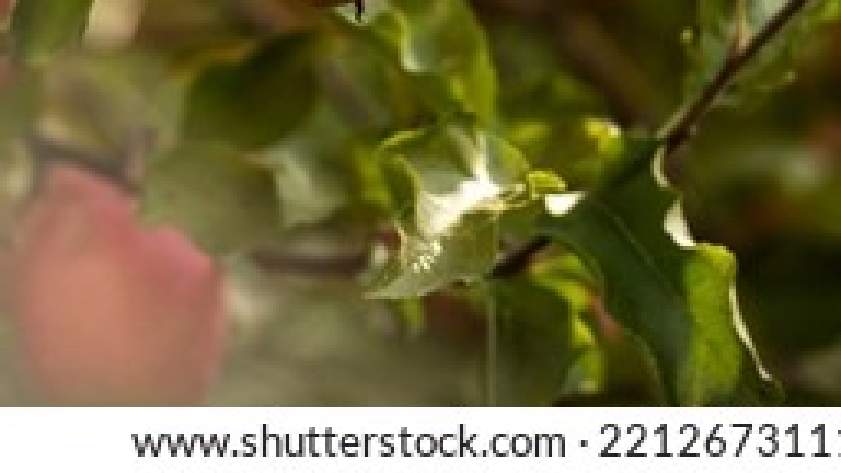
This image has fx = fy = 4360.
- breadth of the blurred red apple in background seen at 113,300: 0.2 ft
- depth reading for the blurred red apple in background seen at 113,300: 4.7 ft
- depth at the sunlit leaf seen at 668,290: 4.0 ft
